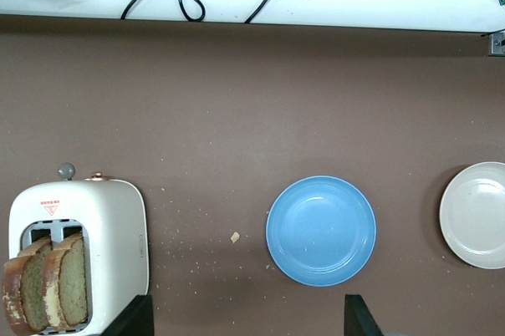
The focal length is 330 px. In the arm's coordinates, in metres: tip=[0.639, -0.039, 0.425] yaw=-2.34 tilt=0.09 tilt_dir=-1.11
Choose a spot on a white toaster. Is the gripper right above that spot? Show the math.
White toaster: at (101, 206)
Spot straight below the gripper: (258, 211)
Error right in the picture ≈ -0.211 m
Error up in the picture ≈ 0.028 m
Picture right, in the arm's axes = (cos(yaw), sin(yaw)) = (cos(-2.34), sin(-2.34)) = (-0.696, -0.718)
Picture up, in the arm's axes = (-sin(yaw), cos(yaw)) = (0.718, -0.696)
Move = error right × picture right + error up × picture up = -0.211 × (-0.696, -0.718) + 0.028 × (0.718, -0.696) = (0.167, 0.132) m
Goal = tip + move = (0.639, -0.039) + (0.167, 0.132) = (0.806, 0.093) m
Distance to move = √(0.167² + 0.132²) = 0.213 m
Lined up (within 0.02 m)? 0.213 ≥ 0.02, so no
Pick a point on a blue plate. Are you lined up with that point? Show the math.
Blue plate: at (320, 227)
Spot straight below the gripper: (258, 211)
Error right in the picture ≈ 0.113 m
Error up in the picture ≈ -0.032 m
Picture right, in the arm's axes = (cos(yaw), sin(yaw)) = (cos(-2.34), sin(-2.34)) = (-0.696, -0.718)
Picture up, in the arm's axes = (-sin(yaw), cos(yaw)) = (0.718, -0.696)
Move = error right × picture right + error up × picture up = 0.113 × (-0.696, -0.718) + (-0.032) × (0.718, -0.696) = (-0.102, -0.059) m
Goal = tip + move = (0.639, -0.039) + (-0.102, -0.059) = (0.537, -0.098) m
Distance to move = √((-0.102)² + (-0.059)²) = 0.118 m
Lined up (within 0.02 m)? 0.118 ≥ 0.02, so no
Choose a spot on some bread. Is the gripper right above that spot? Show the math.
Bread: at (22, 271)
Spot straight below the gripper: (258, 211)
Error right in the picture ≈ -0.271 m
Error up in the picture ≈ -0.039 m
Picture right, in the arm's axes = (cos(yaw), sin(yaw)) = (cos(-2.34), sin(-2.34)) = (-0.696, -0.718)
Picture up, in the arm's axes = (-sin(yaw), cos(yaw)) = (0.718, -0.696)
Move = error right × picture right + error up × picture up = -0.271 × (-0.696, -0.718) + (-0.039) × (0.718, -0.696) = (0.161, 0.222) m
Goal = tip + move = (0.639, -0.039) + (0.161, 0.222) = (0.800, 0.183) m
Distance to move = √(0.161² + 0.222²) = 0.274 m
Lined up (within 0.02 m)? 0.274 ≥ 0.02, so no
